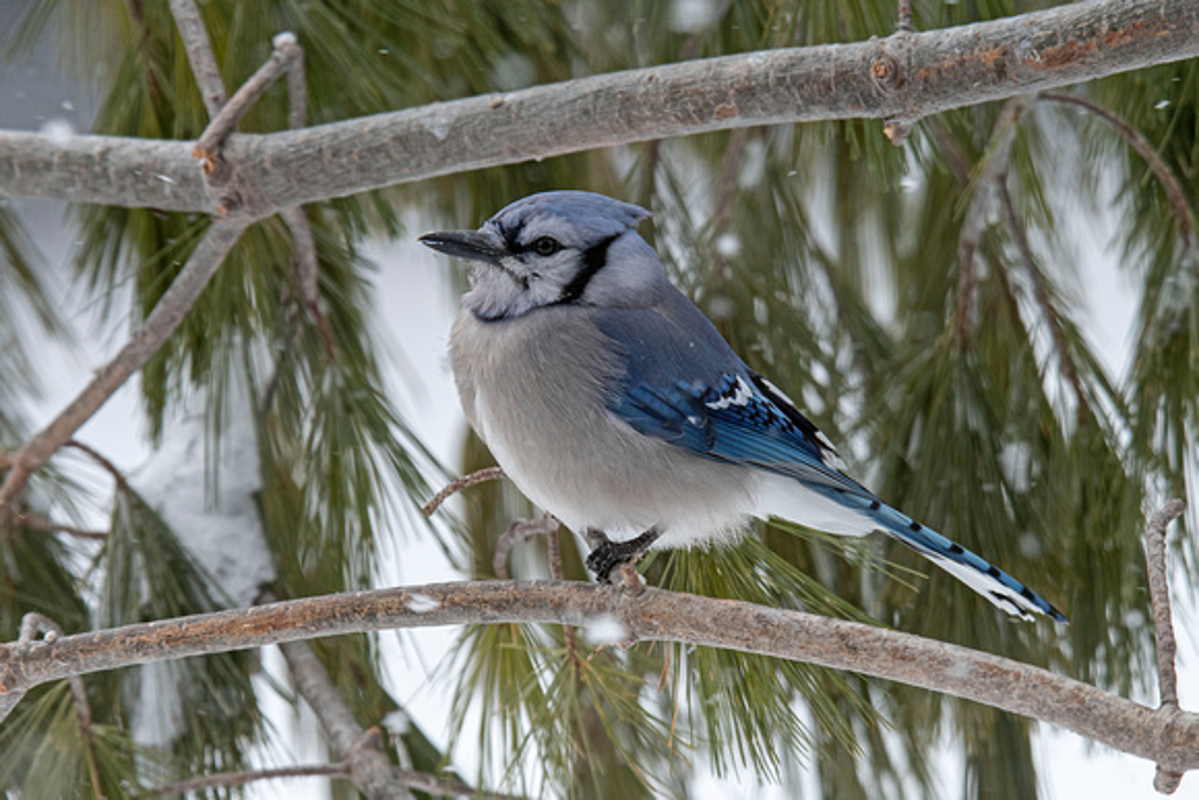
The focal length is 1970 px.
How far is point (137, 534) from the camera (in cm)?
70.7
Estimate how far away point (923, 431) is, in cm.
69.5
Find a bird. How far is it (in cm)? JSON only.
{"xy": [643, 402], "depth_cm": 64.5}
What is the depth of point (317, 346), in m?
0.742
